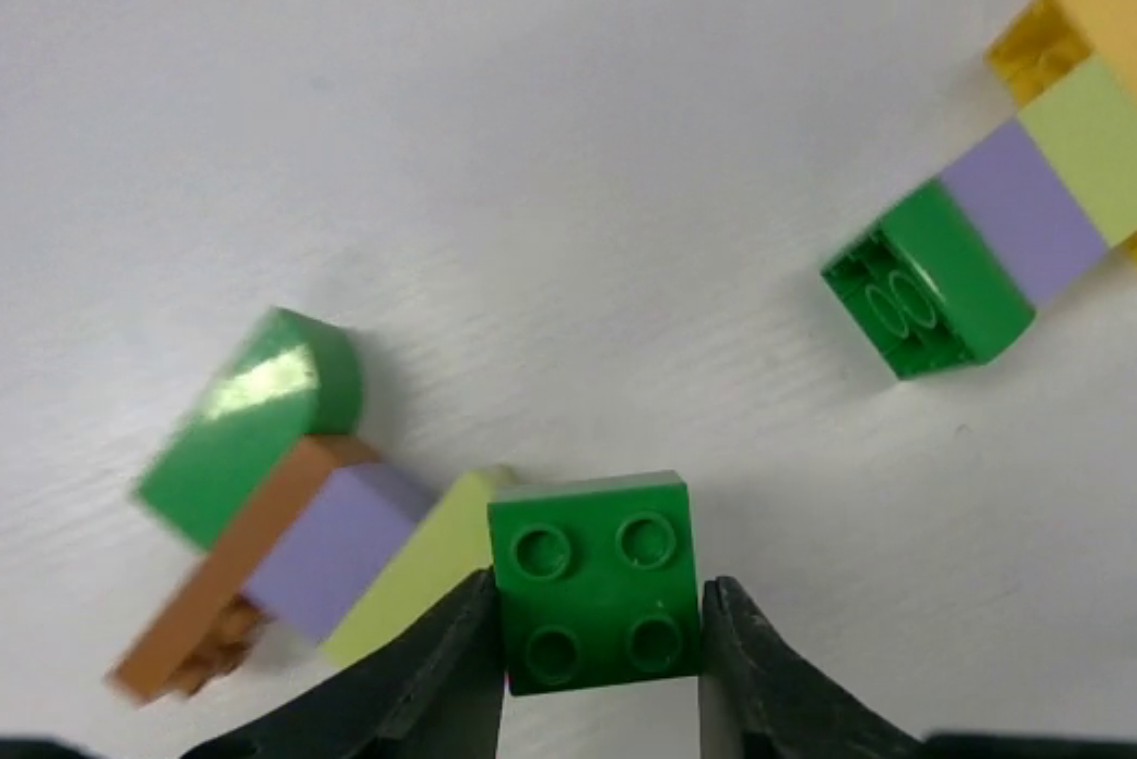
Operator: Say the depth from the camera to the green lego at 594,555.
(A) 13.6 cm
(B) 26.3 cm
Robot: A
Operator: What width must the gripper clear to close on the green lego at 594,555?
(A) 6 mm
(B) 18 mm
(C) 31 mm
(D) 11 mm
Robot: C
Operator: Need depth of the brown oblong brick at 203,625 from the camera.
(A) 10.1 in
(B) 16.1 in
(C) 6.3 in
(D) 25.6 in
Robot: C
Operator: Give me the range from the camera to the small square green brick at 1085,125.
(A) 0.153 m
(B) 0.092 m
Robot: A
